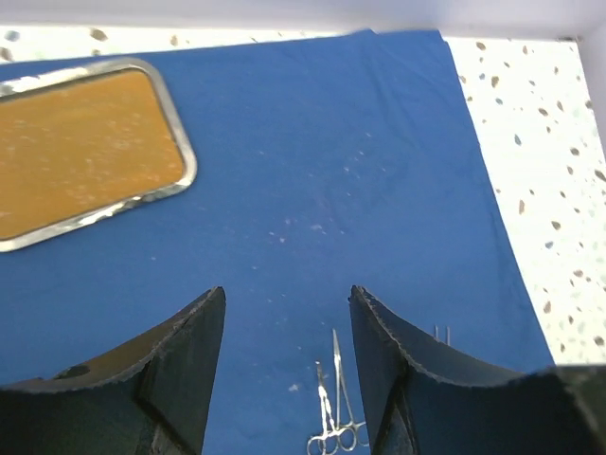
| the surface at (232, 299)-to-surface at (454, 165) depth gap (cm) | 11.5 |
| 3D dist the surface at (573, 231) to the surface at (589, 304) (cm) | 12.5 |
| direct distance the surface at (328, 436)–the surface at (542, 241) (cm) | 46.1 |
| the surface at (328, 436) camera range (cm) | 47.1 |
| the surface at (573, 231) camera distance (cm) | 62.9 |
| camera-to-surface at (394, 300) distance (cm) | 52.3 |
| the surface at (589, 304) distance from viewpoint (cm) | 61.4 |
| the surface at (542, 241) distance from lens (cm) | 60.9 |
